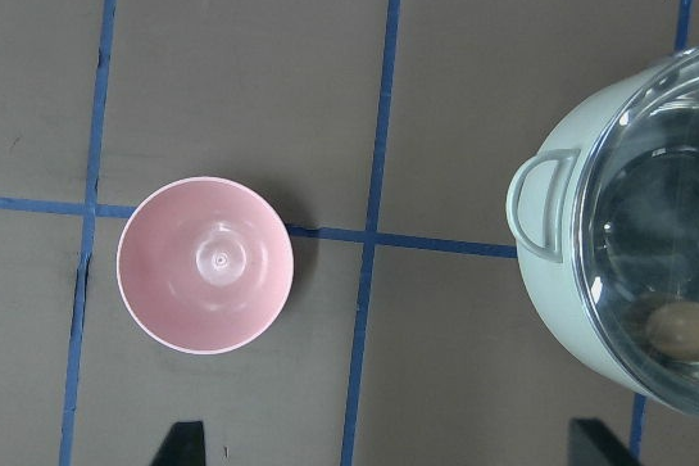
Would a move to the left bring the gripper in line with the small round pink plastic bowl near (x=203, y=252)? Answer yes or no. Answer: Yes
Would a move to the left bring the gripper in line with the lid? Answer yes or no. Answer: No
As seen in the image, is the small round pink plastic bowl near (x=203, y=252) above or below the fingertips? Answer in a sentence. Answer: The small round pink plastic bowl near (x=203, y=252) appears above the fingertips in the image.
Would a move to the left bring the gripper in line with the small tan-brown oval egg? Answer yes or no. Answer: No
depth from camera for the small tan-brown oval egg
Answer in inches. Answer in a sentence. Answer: From the viewpoint of this photo, the small tan-brown oval egg is 17.2 inches away.
